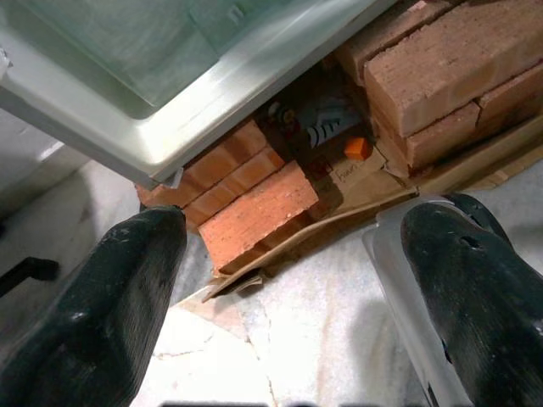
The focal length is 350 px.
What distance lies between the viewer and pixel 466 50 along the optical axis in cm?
38.4

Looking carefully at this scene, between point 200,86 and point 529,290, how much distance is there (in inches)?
18.11

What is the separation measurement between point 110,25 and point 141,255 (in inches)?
15.73

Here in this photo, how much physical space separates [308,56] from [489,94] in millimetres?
228

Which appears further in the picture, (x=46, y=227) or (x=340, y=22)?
(x=46, y=227)

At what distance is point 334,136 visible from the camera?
0.630 meters

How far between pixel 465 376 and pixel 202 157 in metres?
0.448

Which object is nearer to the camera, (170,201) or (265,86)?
(265,86)

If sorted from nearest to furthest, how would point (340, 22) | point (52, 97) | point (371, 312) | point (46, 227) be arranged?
point (52, 97) → point (340, 22) → point (371, 312) → point (46, 227)

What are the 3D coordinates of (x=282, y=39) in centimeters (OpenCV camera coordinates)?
(1.1, -20.7, 43.0)

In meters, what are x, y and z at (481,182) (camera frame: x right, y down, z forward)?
(0.309, -0.032, 0.509)

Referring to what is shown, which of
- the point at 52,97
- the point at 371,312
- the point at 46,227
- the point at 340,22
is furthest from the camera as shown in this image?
the point at 46,227

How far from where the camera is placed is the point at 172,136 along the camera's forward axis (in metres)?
0.450

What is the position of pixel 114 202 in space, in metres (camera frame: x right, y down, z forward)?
(-0.375, -0.004, 0.814)

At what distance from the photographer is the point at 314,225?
49.4 cm

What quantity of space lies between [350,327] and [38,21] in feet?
1.739

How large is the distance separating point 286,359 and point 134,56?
1.540 ft

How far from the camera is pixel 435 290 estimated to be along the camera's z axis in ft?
0.270

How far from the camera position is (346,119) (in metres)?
0.630

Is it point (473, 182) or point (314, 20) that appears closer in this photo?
point (314, 20)

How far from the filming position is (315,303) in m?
0.540

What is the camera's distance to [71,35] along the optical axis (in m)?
0.365

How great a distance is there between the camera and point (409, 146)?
45.4 centimetres
